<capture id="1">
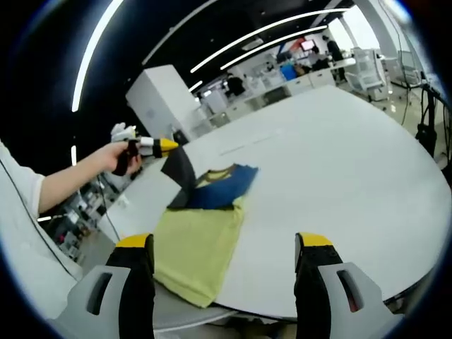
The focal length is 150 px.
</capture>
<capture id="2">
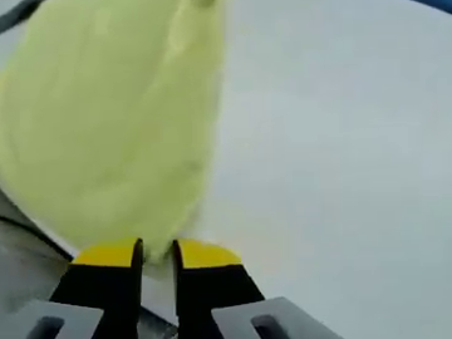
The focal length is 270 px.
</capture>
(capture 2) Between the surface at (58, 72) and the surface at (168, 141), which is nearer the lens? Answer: the surface at (168, 141)
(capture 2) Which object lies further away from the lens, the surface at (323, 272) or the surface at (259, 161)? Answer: the surface at (259, 161)
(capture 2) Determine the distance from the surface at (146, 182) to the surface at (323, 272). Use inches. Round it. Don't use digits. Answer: four inches
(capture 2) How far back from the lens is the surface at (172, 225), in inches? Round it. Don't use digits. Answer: five inches
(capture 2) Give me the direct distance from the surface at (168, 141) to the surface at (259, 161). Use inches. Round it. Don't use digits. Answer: two inches
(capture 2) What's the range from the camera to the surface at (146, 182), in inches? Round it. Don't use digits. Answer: five inches
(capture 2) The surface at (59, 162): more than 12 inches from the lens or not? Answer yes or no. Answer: no
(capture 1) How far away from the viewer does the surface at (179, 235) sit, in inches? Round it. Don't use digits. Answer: fifteen inches
